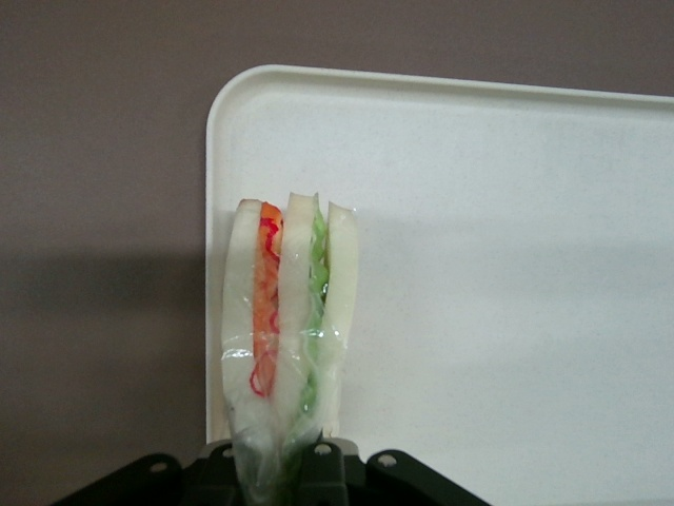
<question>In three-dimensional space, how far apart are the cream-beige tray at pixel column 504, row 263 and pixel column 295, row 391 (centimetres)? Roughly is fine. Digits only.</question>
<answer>16</answer>
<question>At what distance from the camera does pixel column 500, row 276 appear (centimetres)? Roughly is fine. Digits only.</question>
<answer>24</answer>
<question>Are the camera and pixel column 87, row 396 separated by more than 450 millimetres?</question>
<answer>no</answer>
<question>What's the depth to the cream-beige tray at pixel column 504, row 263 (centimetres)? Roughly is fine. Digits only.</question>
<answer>24</answer>
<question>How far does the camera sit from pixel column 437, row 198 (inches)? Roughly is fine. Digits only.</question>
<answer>9</answer>
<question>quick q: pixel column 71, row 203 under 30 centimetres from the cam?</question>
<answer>yes</answer>
